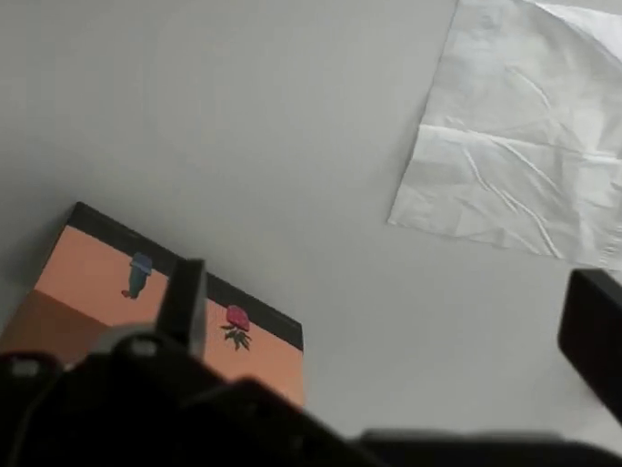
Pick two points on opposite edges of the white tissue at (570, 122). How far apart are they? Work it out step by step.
Actual size ≈ 20.6 cm
Edge pixels: (542, 254), (595, 11)
Apparent size = √((595 - 542)² + (254 - 11)²) = 249 px
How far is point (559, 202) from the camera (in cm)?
55.3
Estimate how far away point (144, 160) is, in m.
0.544
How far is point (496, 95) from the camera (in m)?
0.505
